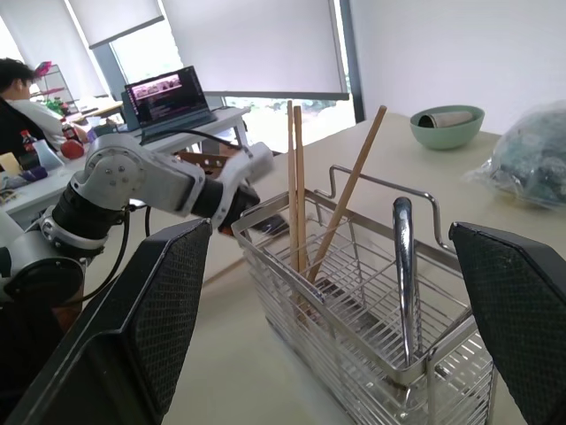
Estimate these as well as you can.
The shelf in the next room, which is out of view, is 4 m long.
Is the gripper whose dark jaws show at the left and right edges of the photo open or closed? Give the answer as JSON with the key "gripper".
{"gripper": "open"}
From where this photo was taken, how far away is point column 403, row 406? (in centimetres) Round it. Answer in a sentence.
From the viewpoint of this photo, point column 403, row 406 is 19 cm away.
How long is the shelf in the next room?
4 m
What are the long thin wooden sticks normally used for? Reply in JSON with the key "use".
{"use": "picking up and eating food"}
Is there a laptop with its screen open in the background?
Yes, an open laptop is on a desk in the background.
